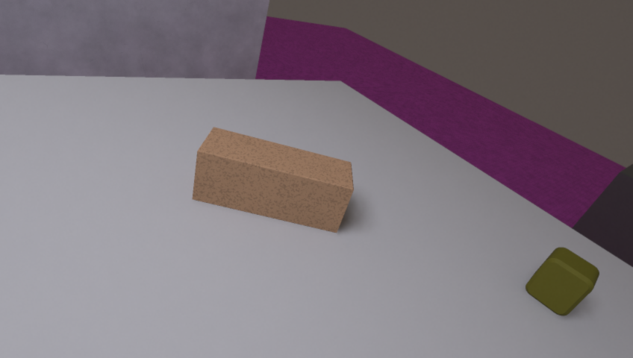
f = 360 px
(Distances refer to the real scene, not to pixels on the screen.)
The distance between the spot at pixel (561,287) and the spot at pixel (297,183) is 198 mm.
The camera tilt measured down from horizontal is 31°.
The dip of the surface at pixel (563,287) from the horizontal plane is 90°.
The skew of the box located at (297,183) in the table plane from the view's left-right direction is 2°.
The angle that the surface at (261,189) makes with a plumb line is 0°.
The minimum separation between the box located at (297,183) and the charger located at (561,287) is 147 mm.
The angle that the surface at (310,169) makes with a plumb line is 90°.
